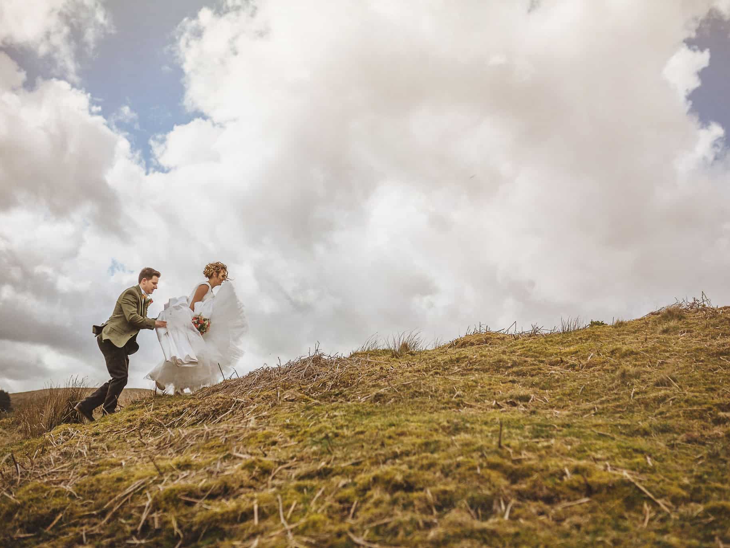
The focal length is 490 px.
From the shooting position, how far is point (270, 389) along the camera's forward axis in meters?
7.16

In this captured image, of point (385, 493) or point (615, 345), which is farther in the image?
point (615, 345)

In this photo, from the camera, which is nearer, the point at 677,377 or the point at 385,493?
the point at 385,493

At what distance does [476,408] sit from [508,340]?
4248mm

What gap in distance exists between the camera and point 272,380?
786cm

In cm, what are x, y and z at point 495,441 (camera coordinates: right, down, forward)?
(106, 135, 395)

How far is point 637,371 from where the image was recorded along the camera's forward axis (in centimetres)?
603

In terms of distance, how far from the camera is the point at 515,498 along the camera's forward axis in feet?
10.4

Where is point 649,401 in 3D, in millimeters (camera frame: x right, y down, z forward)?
(3010, 1355, 5118)

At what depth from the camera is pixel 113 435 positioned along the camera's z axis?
264 inches

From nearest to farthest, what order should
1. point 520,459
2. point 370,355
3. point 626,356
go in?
point 520,459
point 626,356
point 370,355

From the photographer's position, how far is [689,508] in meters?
3.07

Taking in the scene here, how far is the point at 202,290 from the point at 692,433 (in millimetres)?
10035

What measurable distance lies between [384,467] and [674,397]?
3.48 metres

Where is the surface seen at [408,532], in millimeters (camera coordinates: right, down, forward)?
(259, 1518, 2872)

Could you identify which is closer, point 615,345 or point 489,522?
point 489,522

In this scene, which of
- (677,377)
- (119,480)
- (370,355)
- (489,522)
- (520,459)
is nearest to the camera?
(489,522)

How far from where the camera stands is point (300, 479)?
3.77m

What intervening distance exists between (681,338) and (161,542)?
24.7ft

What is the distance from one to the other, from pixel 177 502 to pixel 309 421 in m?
1.65

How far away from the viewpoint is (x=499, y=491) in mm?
3202

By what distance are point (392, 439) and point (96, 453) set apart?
3748 mm

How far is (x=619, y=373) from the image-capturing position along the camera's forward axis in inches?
238
